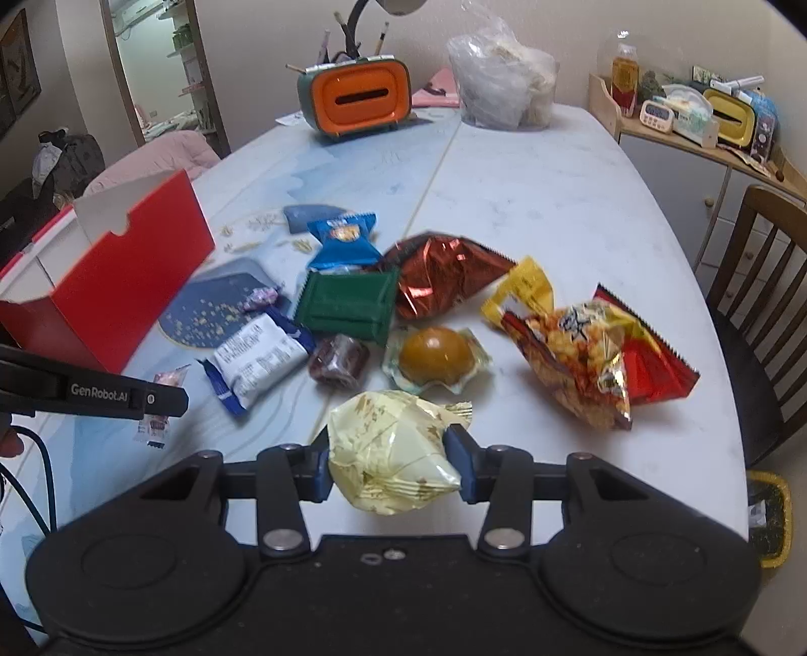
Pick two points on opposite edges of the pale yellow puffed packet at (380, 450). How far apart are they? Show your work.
True size ≈ 3.8 cm
Opposite edges: (329, 443), (448, 461)
Apparent size = √((448 − 329)² + (461 − 443)²) = 120 px
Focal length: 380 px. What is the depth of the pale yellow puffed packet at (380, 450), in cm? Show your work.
Distance = focal length × true size / apparent size = 380 × 3.8 / 120 = 12.0 cm
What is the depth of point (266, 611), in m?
0.040
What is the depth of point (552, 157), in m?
0.499
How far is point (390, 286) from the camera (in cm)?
24.1
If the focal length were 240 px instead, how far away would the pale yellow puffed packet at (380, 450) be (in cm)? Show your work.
Distance = focal length × true size / apparent size = 240 × 3.8 / 120 = 7.6 cm
